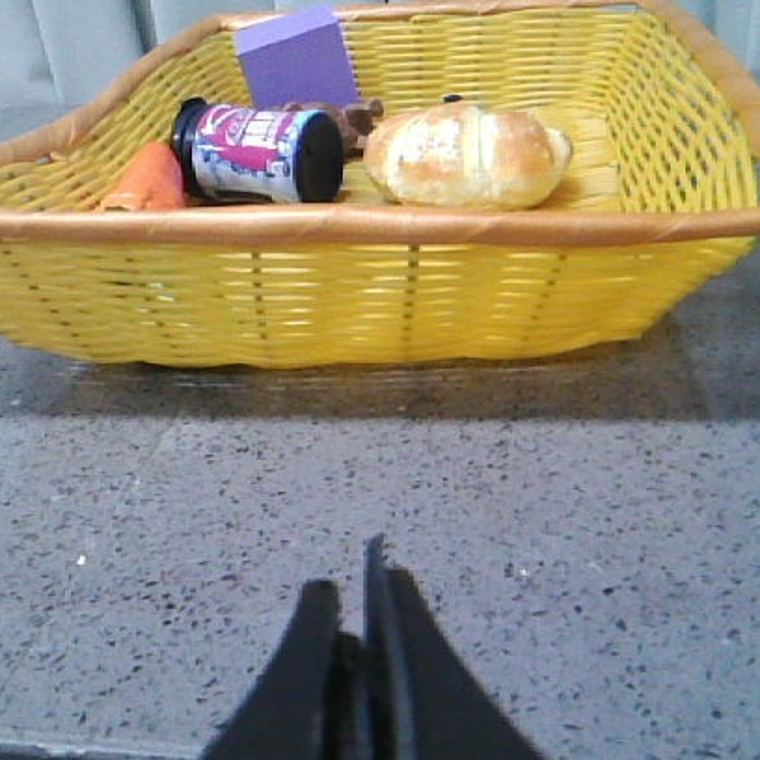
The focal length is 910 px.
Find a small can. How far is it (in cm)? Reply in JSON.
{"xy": [243, 155], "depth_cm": 44.5}
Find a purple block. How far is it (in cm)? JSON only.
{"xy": [293, 54], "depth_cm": 51.0}
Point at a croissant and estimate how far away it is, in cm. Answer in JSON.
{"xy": [449, 155], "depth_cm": 40.2}
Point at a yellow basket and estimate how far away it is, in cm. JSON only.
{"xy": [690, 166], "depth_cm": 34.1}
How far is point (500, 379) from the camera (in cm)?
31.0
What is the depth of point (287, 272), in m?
0.265
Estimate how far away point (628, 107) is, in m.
0.488
